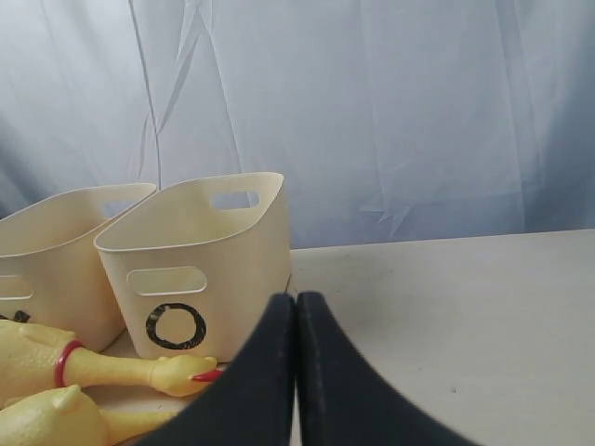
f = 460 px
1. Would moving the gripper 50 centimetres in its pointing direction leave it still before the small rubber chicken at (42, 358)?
No.
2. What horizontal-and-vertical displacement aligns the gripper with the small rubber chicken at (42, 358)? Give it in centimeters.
Left by 23.8 centimetres, then down by 22.1 centimetres.
